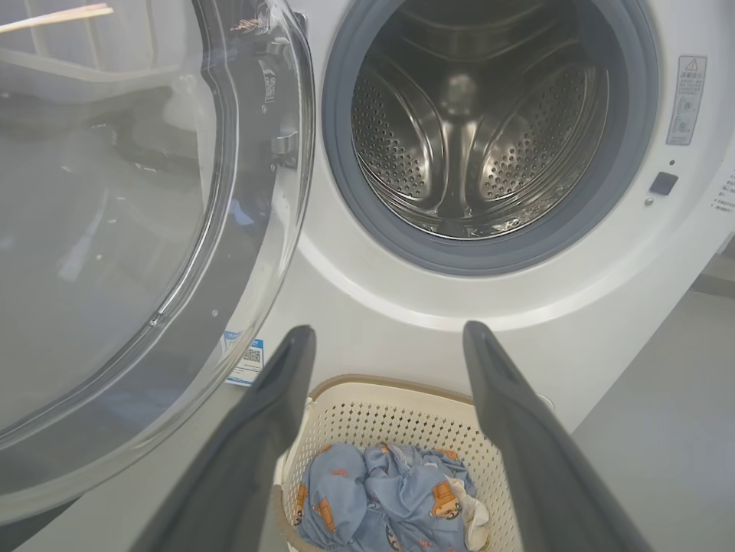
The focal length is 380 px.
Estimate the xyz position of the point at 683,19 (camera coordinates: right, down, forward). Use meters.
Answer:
(0.258, -0.211, 0.278)

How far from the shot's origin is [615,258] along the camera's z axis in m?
0.411

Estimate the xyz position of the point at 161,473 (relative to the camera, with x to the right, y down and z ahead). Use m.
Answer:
(-0.262, 0.252, 0.506)

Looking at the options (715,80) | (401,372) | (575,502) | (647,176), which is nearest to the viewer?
(575,502)

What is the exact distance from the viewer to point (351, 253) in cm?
45.5

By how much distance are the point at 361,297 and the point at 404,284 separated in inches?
2.19

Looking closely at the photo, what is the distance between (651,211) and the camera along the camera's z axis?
14.83 inches

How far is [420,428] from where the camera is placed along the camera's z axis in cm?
54.7

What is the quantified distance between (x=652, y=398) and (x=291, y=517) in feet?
2.377

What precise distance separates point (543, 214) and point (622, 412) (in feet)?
1.681

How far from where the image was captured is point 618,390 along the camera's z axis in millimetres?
728

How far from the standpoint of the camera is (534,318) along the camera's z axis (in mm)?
464

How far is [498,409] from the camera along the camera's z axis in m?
0.083

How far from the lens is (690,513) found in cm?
54.4

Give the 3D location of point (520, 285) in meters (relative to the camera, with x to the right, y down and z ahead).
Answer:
(0.186, 0.012, 0.455)

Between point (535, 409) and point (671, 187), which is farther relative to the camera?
point (671, 187)

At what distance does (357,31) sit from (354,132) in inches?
3.69

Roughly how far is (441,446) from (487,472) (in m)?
0.073

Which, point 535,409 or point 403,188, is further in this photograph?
point 403,188

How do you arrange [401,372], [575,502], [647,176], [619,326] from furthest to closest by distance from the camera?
[401,372] > [619,326] > [647,176] > [575,502]

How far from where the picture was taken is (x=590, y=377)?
50.4cm

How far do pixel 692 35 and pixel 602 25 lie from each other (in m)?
0.073

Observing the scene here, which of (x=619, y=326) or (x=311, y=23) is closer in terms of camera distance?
(x=311, y=23)
